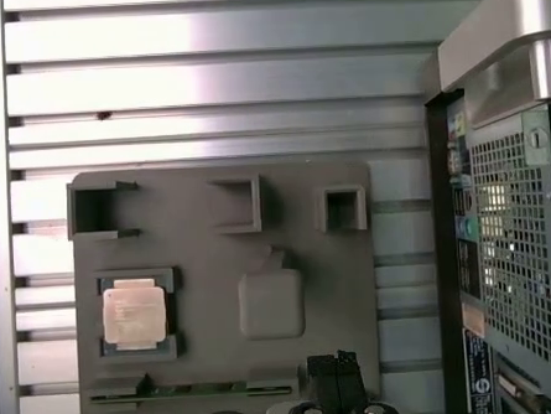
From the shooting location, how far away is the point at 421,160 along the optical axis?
363 millimetres

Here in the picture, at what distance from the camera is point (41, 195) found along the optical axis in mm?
375

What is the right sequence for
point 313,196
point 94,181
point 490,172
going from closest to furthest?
point 490,172, point 94,181, point 313,196

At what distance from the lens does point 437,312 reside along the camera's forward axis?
36.5 cm

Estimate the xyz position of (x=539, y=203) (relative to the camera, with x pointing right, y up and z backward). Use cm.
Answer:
(12.4, 0.1, -22.3)

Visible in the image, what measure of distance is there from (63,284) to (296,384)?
18.6 cm

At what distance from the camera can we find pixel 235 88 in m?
0.367

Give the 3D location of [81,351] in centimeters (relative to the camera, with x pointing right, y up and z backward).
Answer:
(-14.1, -10.4, -36.8)

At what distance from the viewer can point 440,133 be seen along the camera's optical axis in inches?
13.53

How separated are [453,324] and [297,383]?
118 mm

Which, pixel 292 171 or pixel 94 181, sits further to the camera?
pixel 292 171

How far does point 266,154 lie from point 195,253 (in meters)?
0.090

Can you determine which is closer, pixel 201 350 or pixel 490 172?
pixel 490 172

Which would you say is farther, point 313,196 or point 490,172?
point 313,196

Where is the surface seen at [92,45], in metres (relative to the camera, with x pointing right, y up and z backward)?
(-0.138, 0.122, -0.371)

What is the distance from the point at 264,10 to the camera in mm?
366

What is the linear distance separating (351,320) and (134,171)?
193mm

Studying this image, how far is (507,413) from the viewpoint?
0.329 metres

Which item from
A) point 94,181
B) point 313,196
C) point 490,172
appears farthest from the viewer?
point 313,196

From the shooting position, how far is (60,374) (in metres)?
0.375

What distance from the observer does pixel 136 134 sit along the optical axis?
372mm

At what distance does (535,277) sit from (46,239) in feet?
1.080

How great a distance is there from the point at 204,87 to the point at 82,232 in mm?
135
